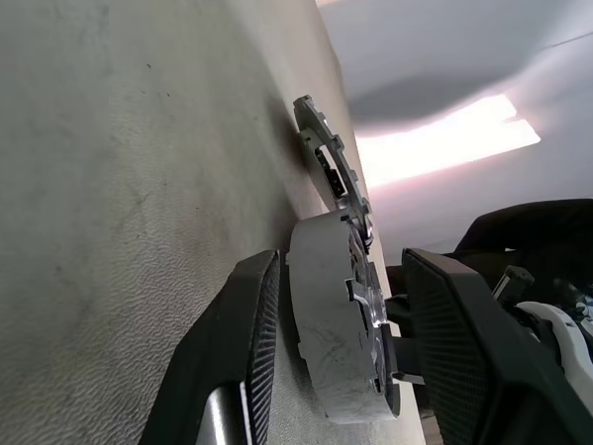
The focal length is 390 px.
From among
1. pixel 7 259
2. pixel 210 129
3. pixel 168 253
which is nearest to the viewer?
pixel 7 259

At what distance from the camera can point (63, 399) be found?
67 millimetres

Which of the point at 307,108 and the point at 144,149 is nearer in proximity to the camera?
the point at 144,149

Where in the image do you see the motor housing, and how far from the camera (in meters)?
(333, 339), 0.153 meters

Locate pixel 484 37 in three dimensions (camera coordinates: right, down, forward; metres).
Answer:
(0.424, -0.420, 0.872)

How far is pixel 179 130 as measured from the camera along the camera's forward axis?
4.92 inches

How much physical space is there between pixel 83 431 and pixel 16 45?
75 mm

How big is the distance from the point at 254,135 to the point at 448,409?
15.1 cm

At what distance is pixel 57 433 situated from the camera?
0.07 m

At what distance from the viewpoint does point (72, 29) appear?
92 millimetres

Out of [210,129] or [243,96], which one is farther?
[243,96]

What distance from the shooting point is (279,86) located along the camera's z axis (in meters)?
0.25

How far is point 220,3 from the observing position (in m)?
0.20

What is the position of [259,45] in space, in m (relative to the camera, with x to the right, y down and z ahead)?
(-0.022, -0.108, 0.239)

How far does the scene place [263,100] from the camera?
0.731ft

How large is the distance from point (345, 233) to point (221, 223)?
0.06 metres

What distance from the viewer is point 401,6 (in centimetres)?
80.4

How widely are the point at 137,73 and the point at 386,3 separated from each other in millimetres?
831
